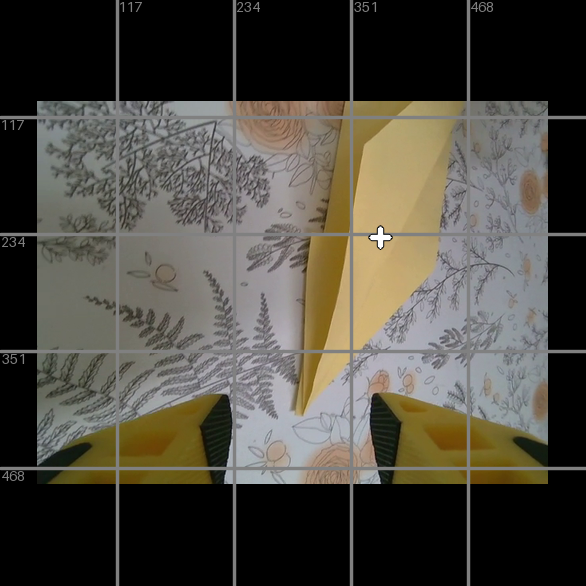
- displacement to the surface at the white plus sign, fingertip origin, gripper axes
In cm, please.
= right: 4.0, up: 2.9, forward: 8.2
